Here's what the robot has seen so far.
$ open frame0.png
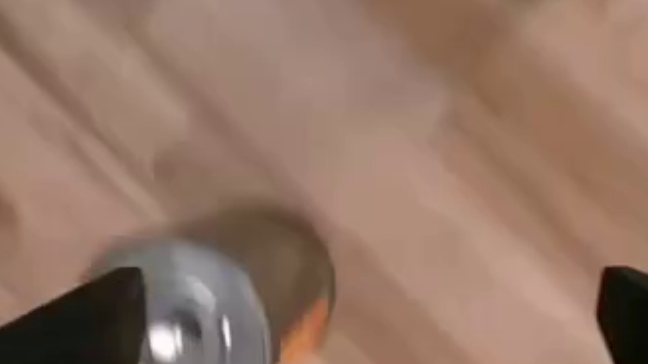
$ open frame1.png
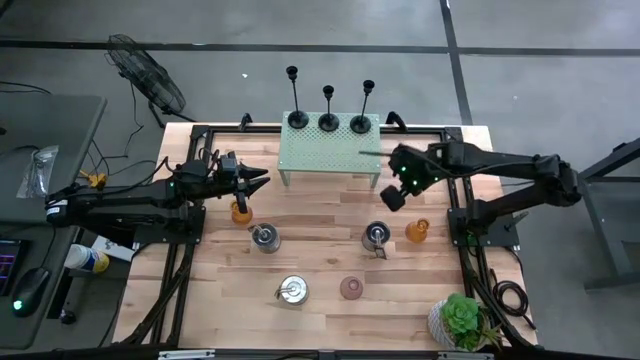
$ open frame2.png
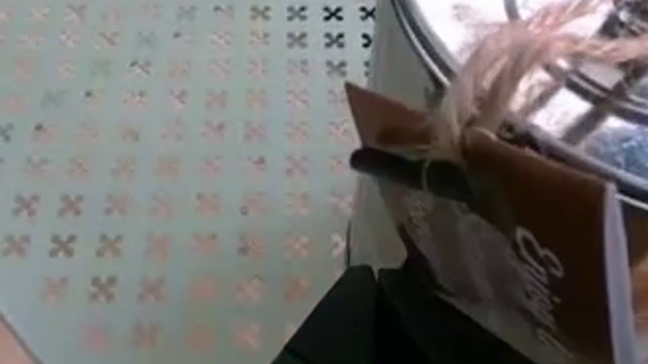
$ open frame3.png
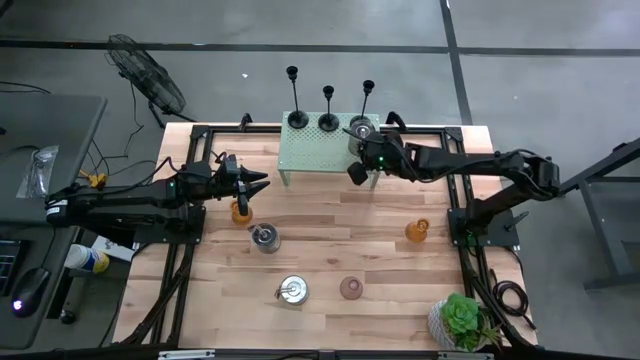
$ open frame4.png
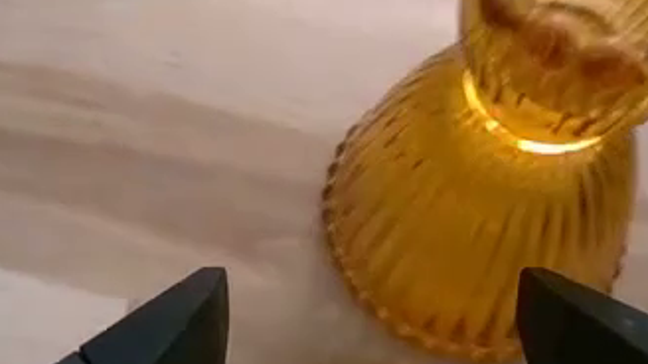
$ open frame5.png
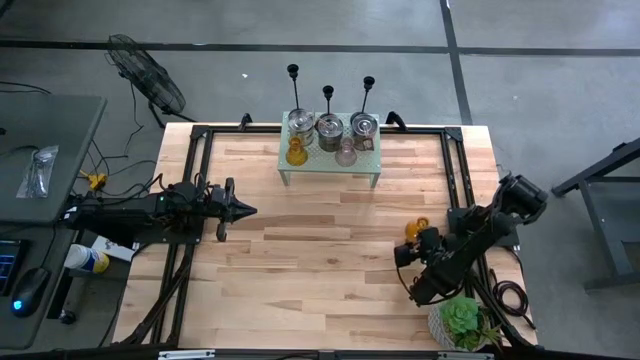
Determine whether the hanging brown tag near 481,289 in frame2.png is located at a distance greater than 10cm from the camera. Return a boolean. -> false
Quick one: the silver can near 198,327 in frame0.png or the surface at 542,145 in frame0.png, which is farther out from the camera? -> the surface at 542,145 in frame0.png
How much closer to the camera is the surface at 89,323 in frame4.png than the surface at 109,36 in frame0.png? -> 15.0cm
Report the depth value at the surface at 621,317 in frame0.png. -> about 10.0cm
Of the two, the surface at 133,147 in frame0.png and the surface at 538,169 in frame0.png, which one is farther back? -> the surface at 133,147 in frame0.png
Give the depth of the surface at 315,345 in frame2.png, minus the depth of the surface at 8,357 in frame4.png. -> -7.8cm
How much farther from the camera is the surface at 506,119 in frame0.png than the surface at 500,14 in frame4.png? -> 18.4cm
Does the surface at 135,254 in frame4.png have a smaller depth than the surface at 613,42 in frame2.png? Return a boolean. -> false
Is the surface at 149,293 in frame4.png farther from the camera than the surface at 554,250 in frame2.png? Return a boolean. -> true
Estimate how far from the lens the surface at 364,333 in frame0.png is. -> about 28.4cm
